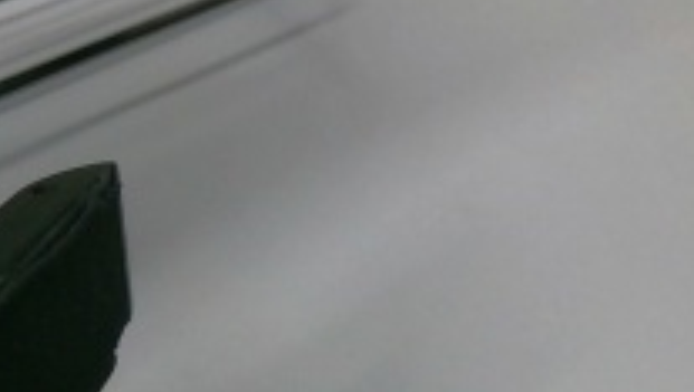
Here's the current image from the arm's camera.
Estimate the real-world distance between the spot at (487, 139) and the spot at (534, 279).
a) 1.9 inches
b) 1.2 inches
a) 1.9 inches
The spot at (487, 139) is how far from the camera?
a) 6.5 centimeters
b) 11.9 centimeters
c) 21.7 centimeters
c) 21.7 centimeters
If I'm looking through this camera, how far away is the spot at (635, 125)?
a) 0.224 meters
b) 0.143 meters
a) 0.224 meters
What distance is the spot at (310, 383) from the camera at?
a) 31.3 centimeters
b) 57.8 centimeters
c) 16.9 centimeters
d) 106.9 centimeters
c) 16.9 centimeters
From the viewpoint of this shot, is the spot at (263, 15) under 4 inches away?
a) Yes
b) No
b) No
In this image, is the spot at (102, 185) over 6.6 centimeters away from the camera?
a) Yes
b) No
a) Yes
